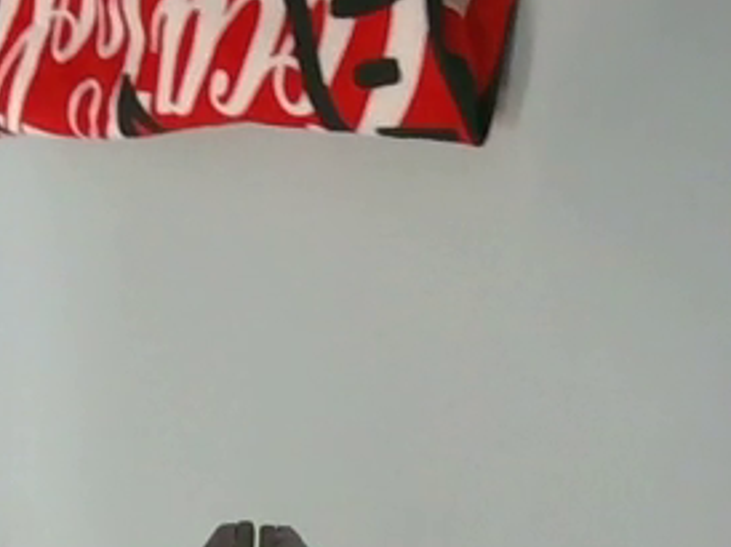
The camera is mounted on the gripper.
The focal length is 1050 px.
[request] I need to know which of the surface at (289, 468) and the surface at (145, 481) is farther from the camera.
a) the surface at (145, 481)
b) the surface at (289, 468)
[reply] a
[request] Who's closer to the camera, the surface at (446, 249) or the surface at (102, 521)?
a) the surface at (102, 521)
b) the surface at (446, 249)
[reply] b
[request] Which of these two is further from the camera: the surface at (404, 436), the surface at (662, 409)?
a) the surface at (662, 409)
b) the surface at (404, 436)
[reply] b
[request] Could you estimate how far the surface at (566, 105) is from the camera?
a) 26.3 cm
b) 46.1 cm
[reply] a
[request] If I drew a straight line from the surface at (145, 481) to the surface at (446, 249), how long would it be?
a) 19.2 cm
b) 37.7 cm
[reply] a
